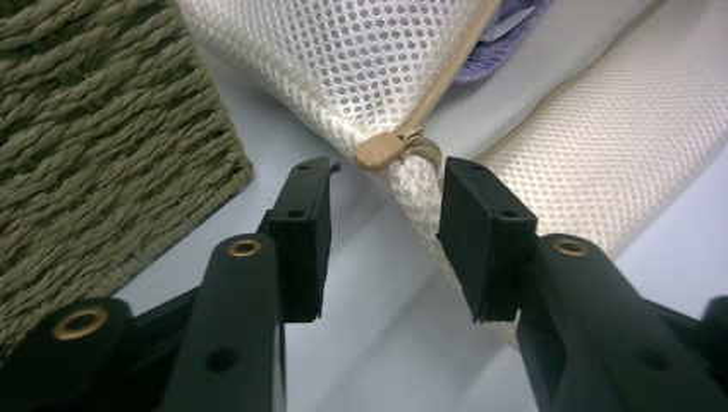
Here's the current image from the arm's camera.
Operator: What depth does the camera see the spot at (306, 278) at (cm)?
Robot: 8.1
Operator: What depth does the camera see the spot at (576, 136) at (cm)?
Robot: 18.0
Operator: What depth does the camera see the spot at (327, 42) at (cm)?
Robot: 14.7
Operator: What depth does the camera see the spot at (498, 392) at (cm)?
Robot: 12.7
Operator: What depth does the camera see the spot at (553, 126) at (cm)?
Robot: 18.6
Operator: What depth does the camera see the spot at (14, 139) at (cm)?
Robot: 9.8
